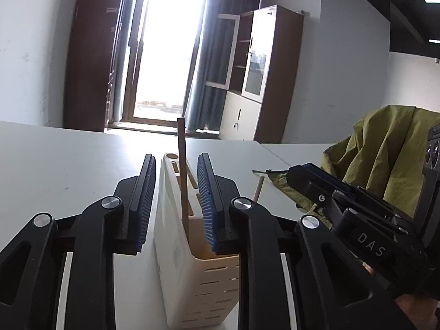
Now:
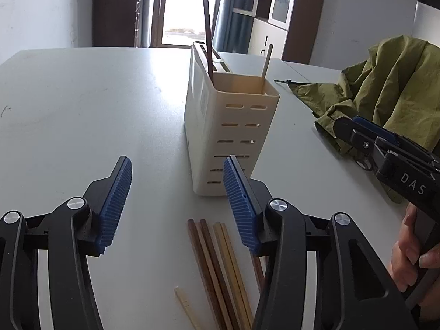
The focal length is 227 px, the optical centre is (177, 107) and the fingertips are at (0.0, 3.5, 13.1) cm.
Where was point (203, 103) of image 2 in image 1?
[177, 257]
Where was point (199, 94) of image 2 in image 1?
[168, 234]
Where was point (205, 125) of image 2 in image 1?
[176, 279]
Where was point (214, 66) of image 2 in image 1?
[190, 205]
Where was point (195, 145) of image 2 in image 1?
[168, 284]
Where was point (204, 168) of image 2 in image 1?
[179, 311]
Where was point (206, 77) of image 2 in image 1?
[180, 227]
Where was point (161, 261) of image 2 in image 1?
out of view
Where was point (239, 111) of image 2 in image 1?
[216, 271]
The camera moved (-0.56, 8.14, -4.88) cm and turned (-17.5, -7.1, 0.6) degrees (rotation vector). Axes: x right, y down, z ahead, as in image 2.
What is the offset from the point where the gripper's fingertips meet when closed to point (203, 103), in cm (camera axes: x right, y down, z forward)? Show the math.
In image 1: (177, 257)
Lens distortion: too large to triangulate
Depth by eye ~ 26.3 cm
Right of the camera = (x - centre x) * depth / focal length = (203 - 177) * 26.3 / 227 = 3.0 cm
Down from the camera = (y - centre y) * depth / focal length = (103 - 107) * 26.3 / 227 = -0.5 cm
From the fingertips = (right, down, depth) - fingertips = (3.0, -0.5, 26.3) - (0.0, 3.5, 13.1) = (3.0, -4.0, 13.2) cm
Between the fingers? no
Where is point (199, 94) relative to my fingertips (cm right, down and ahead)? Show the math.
In image 1: (168, 234)
Lens distortion: too large to triangulate
Depth by eye ~ 29.5 cm
Right of the camera = (x - centre x) * depth / focal length = (199 - 177) * 29.5 / 227 = 2.9 cm
Down from the camera = (y - centre y) * depth / focal length = (94 - 107) * 29.5 / 227 = -1.7 cm
From the fingertips = (right, down, depth) - fingertips = (2.9, -1.7, 29.5) - (0.0, 3.5, 13.1) = (2.9, -5.2, 16.4) cm
Between the fingers? no
